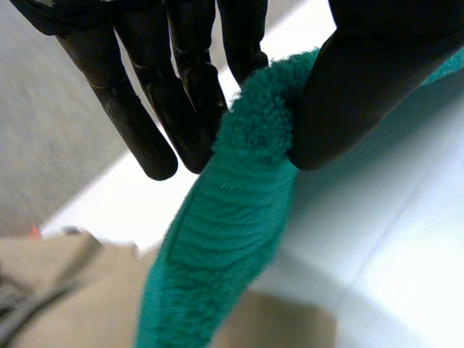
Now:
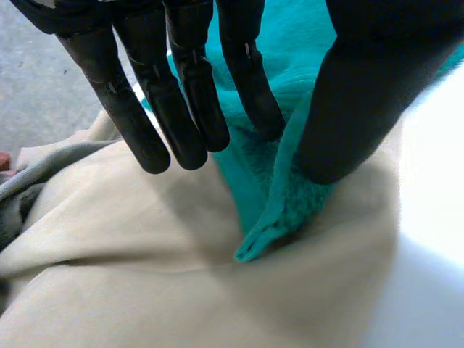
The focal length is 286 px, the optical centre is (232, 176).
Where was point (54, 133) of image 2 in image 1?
[31, 206]
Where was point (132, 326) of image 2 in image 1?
out of view
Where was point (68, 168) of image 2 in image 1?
[45, 320]
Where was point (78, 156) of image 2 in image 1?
[57, 300]
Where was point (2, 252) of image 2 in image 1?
out of view
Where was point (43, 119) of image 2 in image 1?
[22, 193]
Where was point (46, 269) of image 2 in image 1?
out of view
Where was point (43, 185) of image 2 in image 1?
[18, 337]
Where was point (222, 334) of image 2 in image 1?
out of view
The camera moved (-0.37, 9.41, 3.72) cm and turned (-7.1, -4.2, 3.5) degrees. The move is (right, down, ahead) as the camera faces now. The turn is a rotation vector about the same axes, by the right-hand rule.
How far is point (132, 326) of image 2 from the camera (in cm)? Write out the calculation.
In image 1: out of view, so can't triangulate
Depth by eye: about 11.0 cm
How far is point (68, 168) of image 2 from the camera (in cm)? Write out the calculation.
In image 1: (45, 320)
Lens distortion: small
Corrected for the turn = (45, 320) rotated by (7.1, 4.2, -3.5) degrees = (89, 282)
Parallax in y = 282 - 168 = 114 px
Pixels from centre = 282 - 176 = 106 px
Depth = (focal length * move down - pixels from centre * move ahead) / parallax = (286 * 9.41 - 106 * 3.72) / 114 = (2691.26 - 394.32) / 114 = 2296.94 / 114 = 20.1 cm
